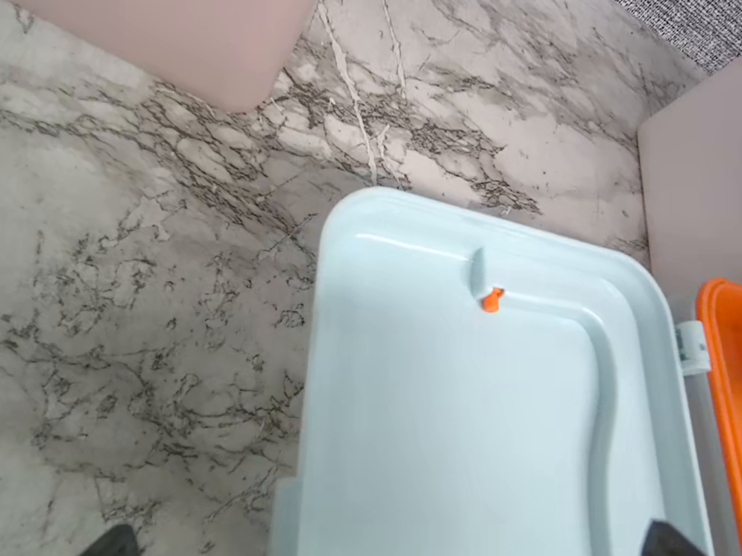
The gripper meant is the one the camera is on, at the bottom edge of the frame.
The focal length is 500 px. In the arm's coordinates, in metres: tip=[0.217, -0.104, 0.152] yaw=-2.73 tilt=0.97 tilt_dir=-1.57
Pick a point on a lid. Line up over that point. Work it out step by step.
Lid: pixel (495, 440)
Where the gripper would land: (273, 525)
Error right in the image ≈ 0.082 m
Error up in the image ≈ 0.024 m
Image right, in the arm's axes = (cos(yaw), sin(yaw)) = (cos(-2.73), sin(-2.73)) = (-0.916, -0.400)
Image up, in the arm's axes = (-sin(yaw), cos(yaw)) = (0.400, -0.916)
Move = error right * image right + error up * image up = 0.082 * (-0.916, -0.400) + 0.024 * (0.400, -0.916) = (-0.066, -0.055) m
Goal = tip + move = (0.217, -0.104) + (-0.066, -0.055) = (0.151, -0.159) m
Distance to move = sqrt((-0.066)^2 + (-0.055)^2) = 0.086 m
Lined up before moving (within 0.02 m)? 0.086 >= 0.02, so no
